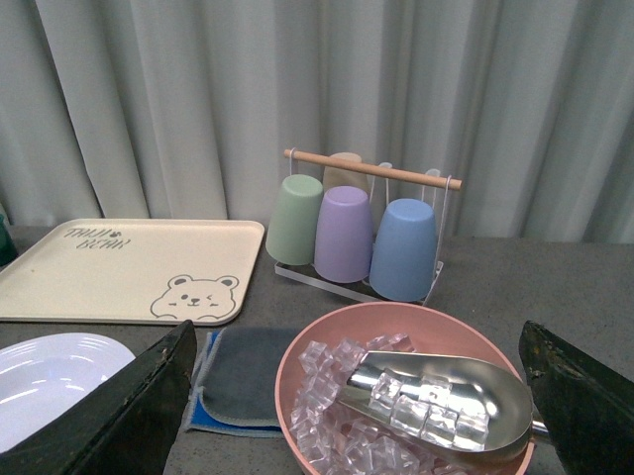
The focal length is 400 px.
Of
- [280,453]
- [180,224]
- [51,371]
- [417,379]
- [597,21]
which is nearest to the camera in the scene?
[417,379]

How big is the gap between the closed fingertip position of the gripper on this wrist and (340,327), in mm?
296

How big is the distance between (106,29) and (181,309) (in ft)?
1.41

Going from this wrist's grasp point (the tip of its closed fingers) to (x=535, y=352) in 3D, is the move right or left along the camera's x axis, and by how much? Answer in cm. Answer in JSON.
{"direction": "right", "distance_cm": 4.4}

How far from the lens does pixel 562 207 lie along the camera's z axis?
696mm

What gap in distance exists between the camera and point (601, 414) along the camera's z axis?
0.07 metres

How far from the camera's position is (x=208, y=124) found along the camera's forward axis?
0.64 metres

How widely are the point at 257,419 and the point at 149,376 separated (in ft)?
1.11

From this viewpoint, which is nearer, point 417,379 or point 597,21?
point 417,379

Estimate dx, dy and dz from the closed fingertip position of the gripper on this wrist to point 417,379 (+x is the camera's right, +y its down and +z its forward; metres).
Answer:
(0.075, 0.092, 0.227)

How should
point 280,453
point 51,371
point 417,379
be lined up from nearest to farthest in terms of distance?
point 417,379
point 280,453
point 51,371

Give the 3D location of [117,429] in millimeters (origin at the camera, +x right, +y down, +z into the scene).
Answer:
(-35, 32, 68)

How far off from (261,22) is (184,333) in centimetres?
56.0

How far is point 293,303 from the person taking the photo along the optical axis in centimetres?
55.6

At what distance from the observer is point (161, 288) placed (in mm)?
582

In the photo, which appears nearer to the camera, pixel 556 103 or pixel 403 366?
pixel 403 366

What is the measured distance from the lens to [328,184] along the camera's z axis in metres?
0.60

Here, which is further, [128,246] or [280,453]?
[128,246]

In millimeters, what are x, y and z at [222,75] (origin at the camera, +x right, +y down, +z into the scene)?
(-147, -259, 608)

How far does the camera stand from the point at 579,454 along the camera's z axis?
0.265ft

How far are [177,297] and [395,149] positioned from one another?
1.403ft

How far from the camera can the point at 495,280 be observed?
60.2 cm

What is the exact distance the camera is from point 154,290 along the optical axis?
577 mm

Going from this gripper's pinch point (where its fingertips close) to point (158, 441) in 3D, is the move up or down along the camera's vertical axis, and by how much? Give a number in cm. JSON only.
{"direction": "down", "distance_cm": 1.9}

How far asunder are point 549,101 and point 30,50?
0.78m

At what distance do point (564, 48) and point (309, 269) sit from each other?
0.48 metres

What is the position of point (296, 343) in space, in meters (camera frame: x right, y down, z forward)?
(-0.019, 0.092, 0.355)
